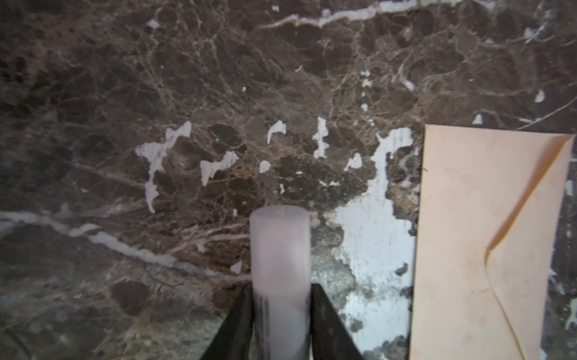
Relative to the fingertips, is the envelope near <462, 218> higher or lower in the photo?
higher
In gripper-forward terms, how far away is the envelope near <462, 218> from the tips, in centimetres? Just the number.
4.1
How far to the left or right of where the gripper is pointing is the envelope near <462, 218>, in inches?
right: 4.6
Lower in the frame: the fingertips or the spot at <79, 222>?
the fingertips
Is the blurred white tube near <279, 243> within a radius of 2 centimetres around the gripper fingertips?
no
